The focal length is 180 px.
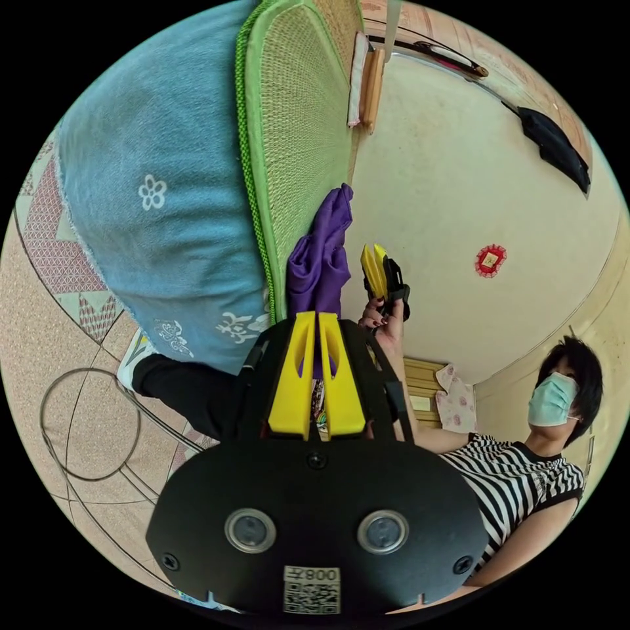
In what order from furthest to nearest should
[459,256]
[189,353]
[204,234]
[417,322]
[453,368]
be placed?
[453,368] > [417,322] > [459,256] > [189,353] > [204,234]

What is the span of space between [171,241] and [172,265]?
2.5 centimetres

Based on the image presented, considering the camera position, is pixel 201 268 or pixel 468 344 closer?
pixel 201 268

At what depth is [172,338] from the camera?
0.705 feet

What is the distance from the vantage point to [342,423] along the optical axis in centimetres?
6.2

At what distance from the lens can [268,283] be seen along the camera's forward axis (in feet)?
0.42

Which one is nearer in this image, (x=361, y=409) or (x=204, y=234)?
(x=361, y=409)

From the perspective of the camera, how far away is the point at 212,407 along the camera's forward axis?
0.27 m

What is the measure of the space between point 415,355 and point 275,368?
2044 mm

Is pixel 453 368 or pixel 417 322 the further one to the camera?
pixel 453 368

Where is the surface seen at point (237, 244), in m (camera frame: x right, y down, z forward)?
(-0.049, -0.045, 0.101)

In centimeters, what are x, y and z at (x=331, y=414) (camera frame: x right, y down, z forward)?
(0.6, 3.7, 6.5)

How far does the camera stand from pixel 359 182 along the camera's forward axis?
733mm

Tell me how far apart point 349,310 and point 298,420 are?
1.43 meters

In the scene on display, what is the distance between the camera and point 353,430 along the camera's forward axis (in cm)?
6.1

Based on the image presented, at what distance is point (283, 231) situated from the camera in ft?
0.41

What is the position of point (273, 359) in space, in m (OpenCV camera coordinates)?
(-0.021, 0.020, 0.087)

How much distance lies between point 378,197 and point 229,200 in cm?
94.5

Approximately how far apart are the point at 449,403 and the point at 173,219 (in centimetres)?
220.8

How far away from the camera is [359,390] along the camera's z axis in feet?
0.24

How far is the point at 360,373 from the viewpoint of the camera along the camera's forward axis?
0.264 feet

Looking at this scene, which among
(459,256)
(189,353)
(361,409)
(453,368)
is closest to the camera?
(361,409)

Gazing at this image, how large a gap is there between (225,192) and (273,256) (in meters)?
0.05
